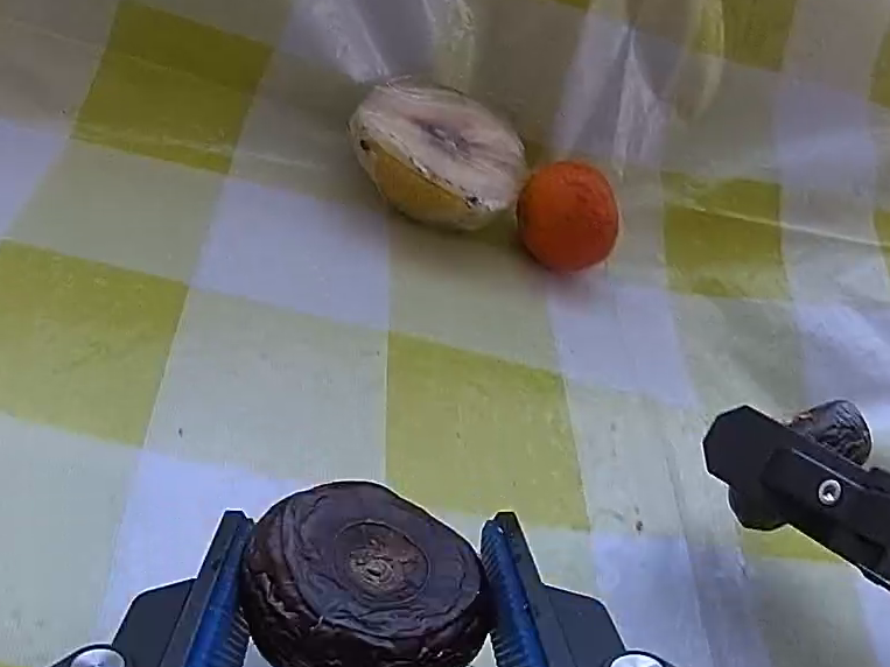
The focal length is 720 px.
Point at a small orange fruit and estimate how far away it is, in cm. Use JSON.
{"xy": [566, 213], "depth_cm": 23.7}
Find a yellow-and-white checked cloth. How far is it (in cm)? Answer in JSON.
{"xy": [44, 330], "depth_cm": 16.8}
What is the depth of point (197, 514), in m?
0.150
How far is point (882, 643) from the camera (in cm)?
18.2
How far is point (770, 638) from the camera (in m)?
0.172
